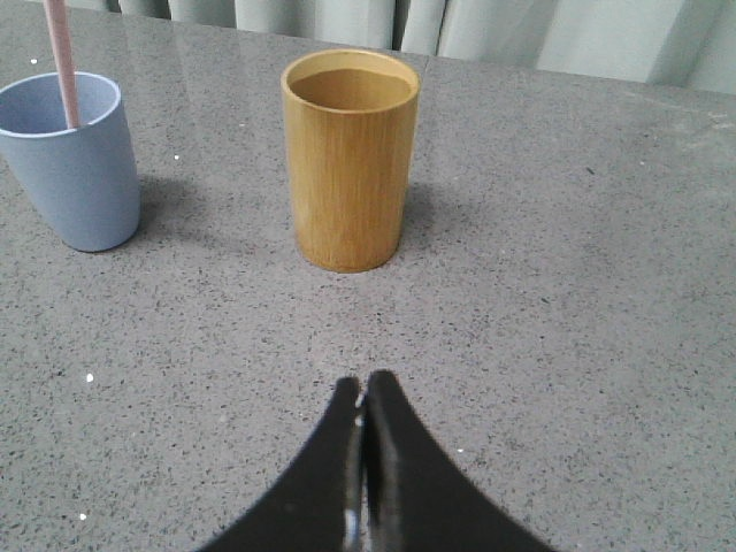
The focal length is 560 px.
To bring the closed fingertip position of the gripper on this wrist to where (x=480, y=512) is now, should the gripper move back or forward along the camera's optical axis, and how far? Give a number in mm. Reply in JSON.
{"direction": "back", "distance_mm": 49}

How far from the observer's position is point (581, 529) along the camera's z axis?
28.5cm

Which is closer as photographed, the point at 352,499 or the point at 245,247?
the point at 352,499

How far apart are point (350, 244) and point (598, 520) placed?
8.36 inches

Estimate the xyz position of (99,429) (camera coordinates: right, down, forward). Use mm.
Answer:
(-144, 91, 310)

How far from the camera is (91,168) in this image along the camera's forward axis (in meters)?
0.35

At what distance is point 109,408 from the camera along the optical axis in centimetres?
31.9

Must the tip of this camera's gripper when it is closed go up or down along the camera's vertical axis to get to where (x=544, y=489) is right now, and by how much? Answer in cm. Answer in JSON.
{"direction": "down", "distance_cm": 8.7}

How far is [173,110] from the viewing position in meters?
0.54

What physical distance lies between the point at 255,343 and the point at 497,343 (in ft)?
0.51

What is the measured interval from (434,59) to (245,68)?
0.695ft

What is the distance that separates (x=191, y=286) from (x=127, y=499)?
0.14 metres

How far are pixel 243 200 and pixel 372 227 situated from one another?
13.1cm

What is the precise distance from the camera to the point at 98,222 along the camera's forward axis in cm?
38.2

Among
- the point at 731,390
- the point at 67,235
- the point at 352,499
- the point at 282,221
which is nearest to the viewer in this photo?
the point at 352,499

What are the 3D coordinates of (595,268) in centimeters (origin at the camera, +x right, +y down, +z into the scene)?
(17.0, 0.4, 42.0)

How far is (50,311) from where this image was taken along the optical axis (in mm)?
366

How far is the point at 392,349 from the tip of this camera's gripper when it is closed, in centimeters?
24.3

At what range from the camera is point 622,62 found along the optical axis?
2.067ft

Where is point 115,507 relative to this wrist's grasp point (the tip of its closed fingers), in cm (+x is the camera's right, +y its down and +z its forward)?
(-12.6, 8.9, 16.5)

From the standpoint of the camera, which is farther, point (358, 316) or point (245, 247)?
point (245, 247)

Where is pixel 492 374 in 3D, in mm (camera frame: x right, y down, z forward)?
(79, 69, 349)

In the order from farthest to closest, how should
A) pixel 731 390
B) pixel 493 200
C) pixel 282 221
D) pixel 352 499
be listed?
pixel 493 200
pixel 282 221
pixel 731 390
pixel 352 499

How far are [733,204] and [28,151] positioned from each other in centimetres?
52.9

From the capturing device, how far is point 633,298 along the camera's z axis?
1.311 feet

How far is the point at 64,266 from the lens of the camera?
1.294 feet

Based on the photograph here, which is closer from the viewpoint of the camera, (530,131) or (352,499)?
(352,499)
